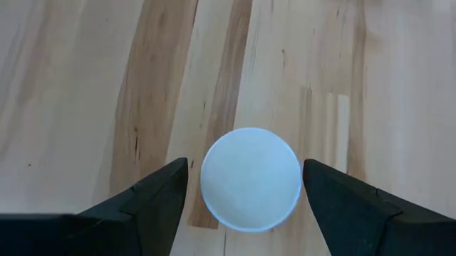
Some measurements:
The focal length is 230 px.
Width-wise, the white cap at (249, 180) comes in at 4.4 centimetres.
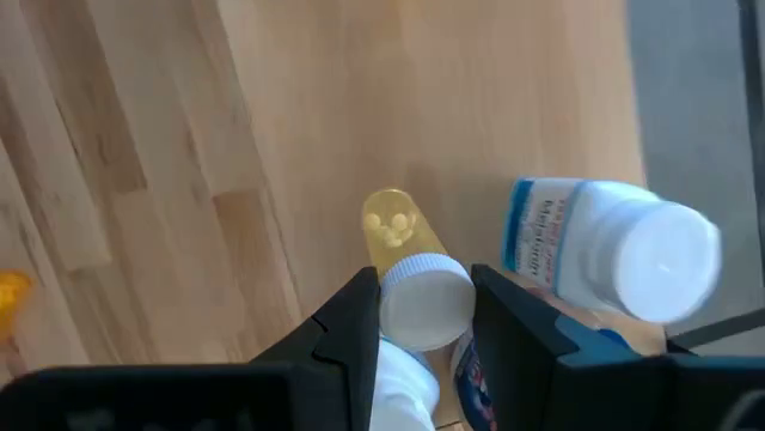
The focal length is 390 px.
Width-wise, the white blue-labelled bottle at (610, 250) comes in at 4.7 centimetres.
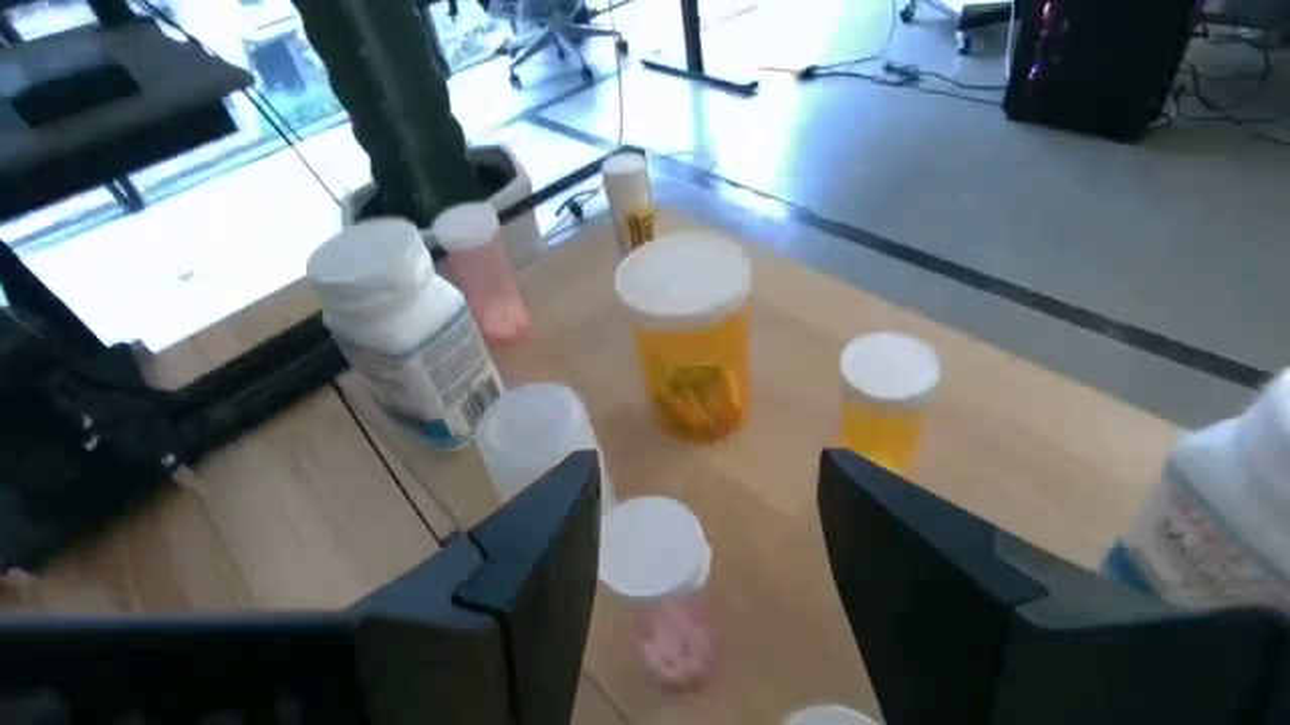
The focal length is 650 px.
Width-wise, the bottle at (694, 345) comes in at 4.0 centimetres.
